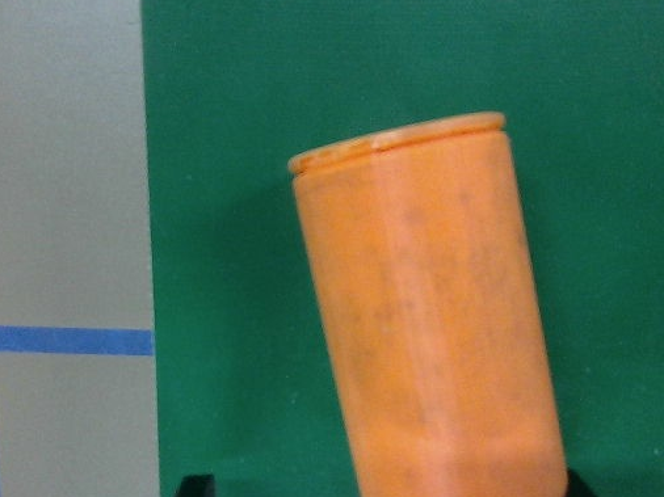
**Question:** Which one is less deep in the scene, the surface at <89, 496> or the surface at <255, 358>?
**Answer:** The surface at <255, 358> is closest.

**Question:** Determine whether the surface at <49, 460> is positioned farther from the camera than the surface at <652, 383>.
**Answer:** Yes

**Question:** What's the z-distance of the surface at <256, 404> from the camera?
**Answer:** Its depth is about 15.4 cm.

**Question:** Does the surface at <660, 470> sit beyond the 7 cm mark from the camera?
**Answer:** Yes

**Question:** Give the depth of the surface at <580, 400> relative to the camera.
**Answer:** The surface at <580, 400> sits about 15.1 cm away.

**Question:** Judging from the image, how far is the surface at <660, 470> from the surface at <49, 460>?
**Answer:** I'd say 21.0 cm.

